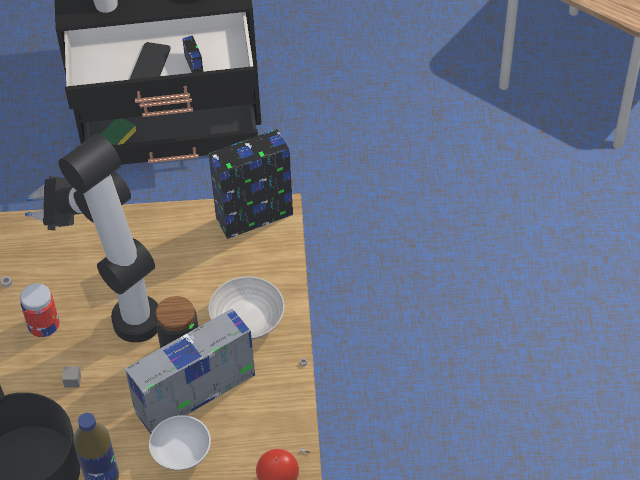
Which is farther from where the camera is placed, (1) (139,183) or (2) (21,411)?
(1) (139,183)

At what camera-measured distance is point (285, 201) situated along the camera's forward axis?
3.100m

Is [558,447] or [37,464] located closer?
[37,464]

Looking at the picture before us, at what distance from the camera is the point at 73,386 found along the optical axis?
9.495 ft

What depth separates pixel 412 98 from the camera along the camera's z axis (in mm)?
4343

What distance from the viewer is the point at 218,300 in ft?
9.809

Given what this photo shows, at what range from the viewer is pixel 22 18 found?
4.577 meters

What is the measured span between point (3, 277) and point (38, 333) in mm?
168

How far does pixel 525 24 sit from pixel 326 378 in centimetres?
137.9

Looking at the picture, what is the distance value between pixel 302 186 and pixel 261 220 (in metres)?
1.047

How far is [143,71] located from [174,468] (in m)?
1.453

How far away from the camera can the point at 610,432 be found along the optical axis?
3658 millimetres

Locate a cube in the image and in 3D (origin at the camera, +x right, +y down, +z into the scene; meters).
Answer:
(71, 376), at (-0.474, 0.260, 2.878)

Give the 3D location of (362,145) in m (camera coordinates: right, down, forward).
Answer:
(0.119, -0.265, 4.238)

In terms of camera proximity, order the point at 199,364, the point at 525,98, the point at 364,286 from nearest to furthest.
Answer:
the point at 199,364 → the point at 364,286 → the point at 525,98

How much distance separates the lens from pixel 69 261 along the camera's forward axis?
308.3 centimetres

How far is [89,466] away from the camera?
2687 mm

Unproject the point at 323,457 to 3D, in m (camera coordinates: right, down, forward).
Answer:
(0.008, 0.523, 3.632)
